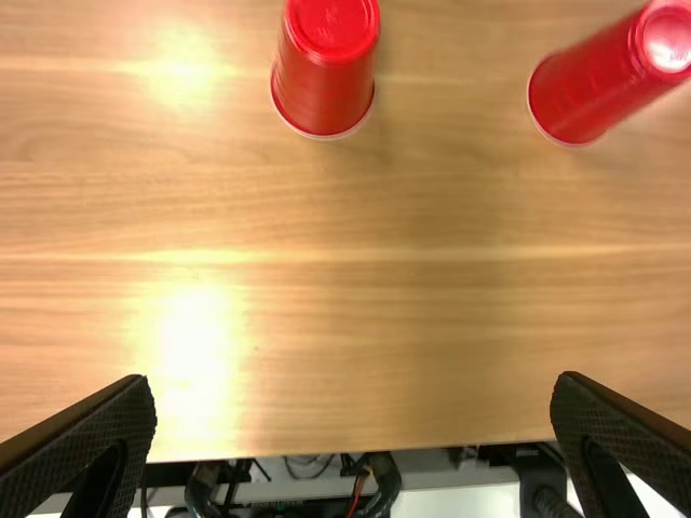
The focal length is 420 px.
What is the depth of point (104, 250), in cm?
35.6
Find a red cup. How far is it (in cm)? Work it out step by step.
Position in the image: (594, 83)
Opposite edges: (596, 33), (635, 109)
Size in pixels = sqrt((635 - 596)^2 + (109 - 33)^2) = 85 px
True size ≈ 6.8 cm
Distance = focal length * true size / size in pixels = 420 * 6.8 / 85 = 33.6 cm
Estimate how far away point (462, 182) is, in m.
0.40
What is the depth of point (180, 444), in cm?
36.2
